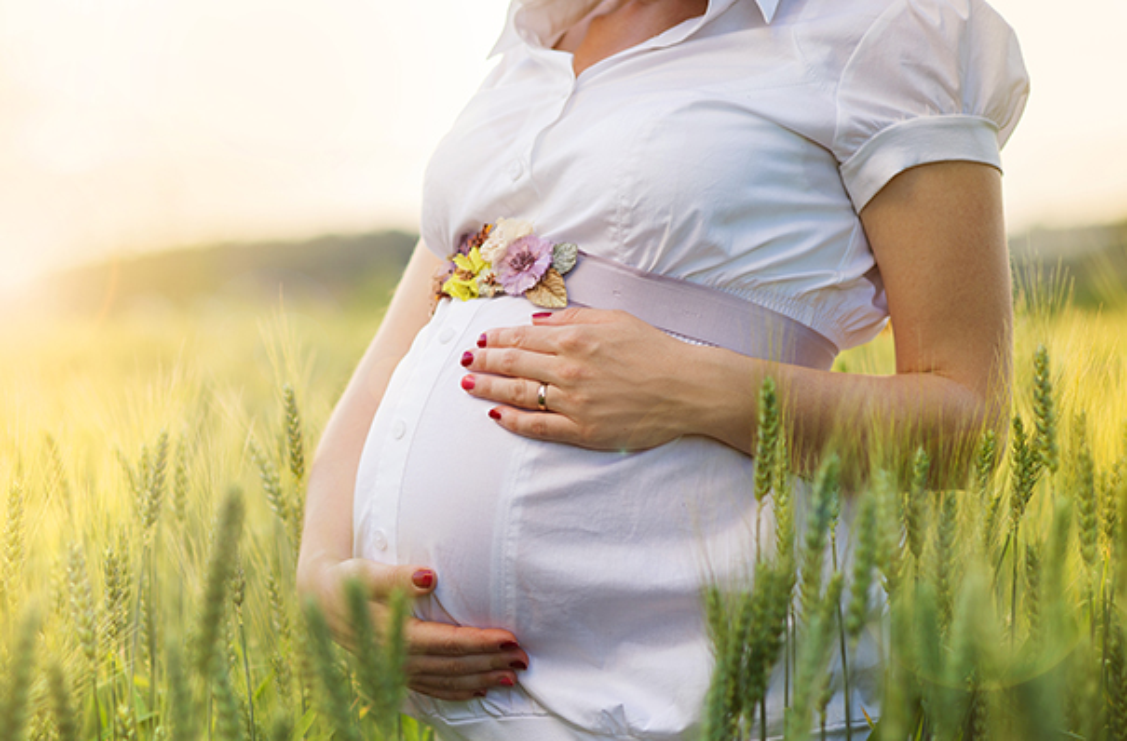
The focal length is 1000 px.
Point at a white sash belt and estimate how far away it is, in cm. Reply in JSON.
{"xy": [697, 313], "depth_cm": 71.4}
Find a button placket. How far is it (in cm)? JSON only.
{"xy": [410, 425], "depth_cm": 76.1}
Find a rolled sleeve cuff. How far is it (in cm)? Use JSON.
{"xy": [919, 151], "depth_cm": 67.6}
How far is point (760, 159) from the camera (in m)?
0.693
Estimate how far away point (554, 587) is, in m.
0.678
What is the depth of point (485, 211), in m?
0.801
